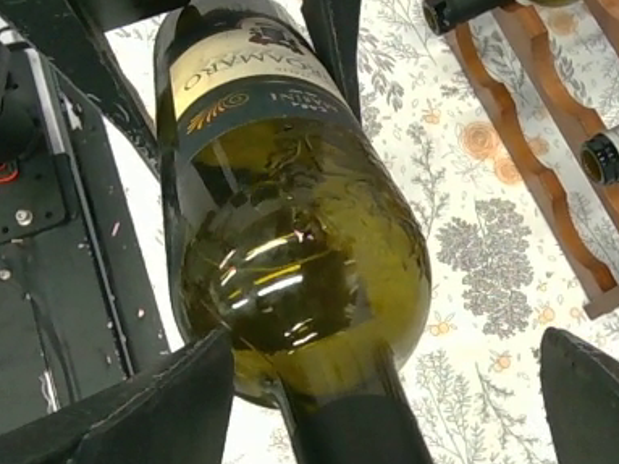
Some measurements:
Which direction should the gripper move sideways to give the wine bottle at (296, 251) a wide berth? right
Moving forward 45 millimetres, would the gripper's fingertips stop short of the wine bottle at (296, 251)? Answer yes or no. no
